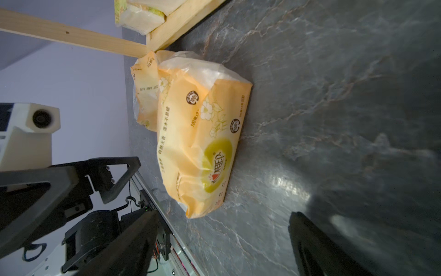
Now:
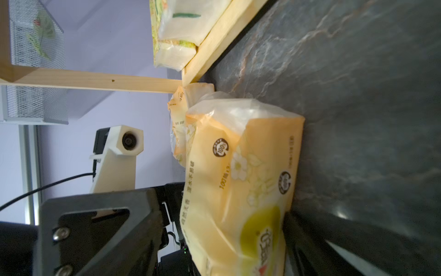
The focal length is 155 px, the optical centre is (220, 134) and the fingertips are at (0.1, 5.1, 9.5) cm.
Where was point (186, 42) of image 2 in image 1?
[155, 10]
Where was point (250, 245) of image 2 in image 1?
[208, 161]
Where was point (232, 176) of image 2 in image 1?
[201, 117]
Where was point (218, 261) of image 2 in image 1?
[186, 173]
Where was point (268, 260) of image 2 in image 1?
[219, 172]
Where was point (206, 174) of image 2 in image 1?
[180, 116]
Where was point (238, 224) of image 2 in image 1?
[202, 149]
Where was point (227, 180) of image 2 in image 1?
[196, 121]
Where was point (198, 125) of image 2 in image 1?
[174, 78]
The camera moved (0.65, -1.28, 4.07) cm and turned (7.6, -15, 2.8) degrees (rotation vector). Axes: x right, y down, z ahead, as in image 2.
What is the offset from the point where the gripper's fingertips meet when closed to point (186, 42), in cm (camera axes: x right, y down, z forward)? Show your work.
Same point in image 1: (155, 10)
Lens distortion: small
With the camera's turn undone = (155, 10) rotated by (-7.6, 15, -2.8) degrees = (198, 49)
Shift in x = 198 − 186 = 12 px
Pixels from centre = 198 − 220 = -22 px
Depth = (focal length × move right − pixels from centre × move ahead) ÷ shift = (155 × 0.65 − (-22) × 4.07) ÷ 12 = (100.75 − (-89.54)) ÷ 12 = 190.29 ÷ 12 = 15.9 cm
Right of the camera ≈ -3.6 cm
Down from the camera ≈ -8.8 cm
Offset = (right, down, depth) − fingertips = (-3.6, -8.8, 15.9) − (0.1, 5.1, 9.5) = (-3.7, -13.9, 6.4) cm
Is that point where the fingertips would close? no
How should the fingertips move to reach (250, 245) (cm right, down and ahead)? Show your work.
Same point in image 1: (208, 161)
Lens distortion: small, but non-square pixels can throw off triangulation
Estimated depth ≈ 7.6 cm
Right of the camera ≈ 1.4 cm
Down from the camera ≈ 5.1 cm
Offset = (right, down, depth) − fingertips = (1.4, 5.1, 7.6) − (0.1, 5.1, 9.5) = (1.3, 0.0, -1.9) cm
Is that point where the fingertips would close? yes
